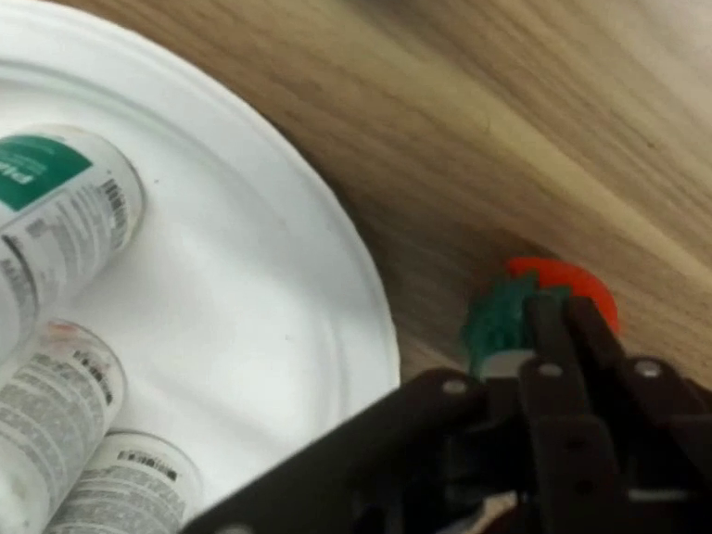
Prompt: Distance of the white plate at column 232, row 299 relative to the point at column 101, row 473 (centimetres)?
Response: 6.6 cm

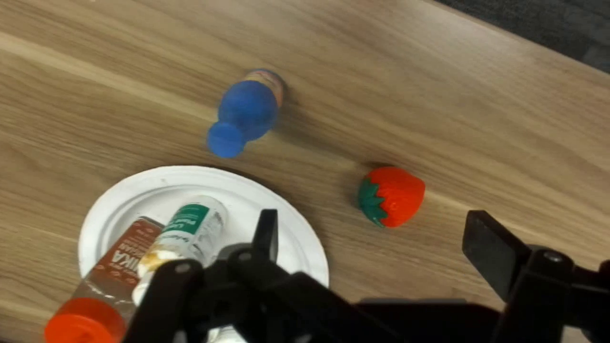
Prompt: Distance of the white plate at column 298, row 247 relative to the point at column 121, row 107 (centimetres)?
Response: 17.7 cm

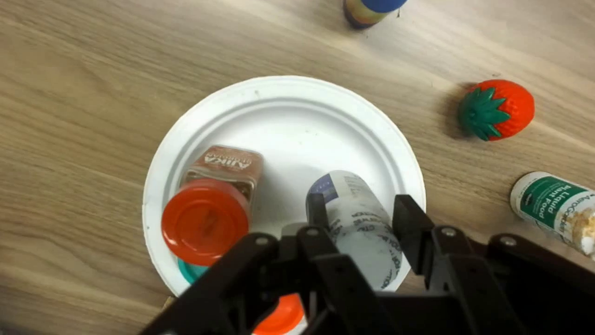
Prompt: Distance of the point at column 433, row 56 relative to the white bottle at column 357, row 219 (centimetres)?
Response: 16.5 cm

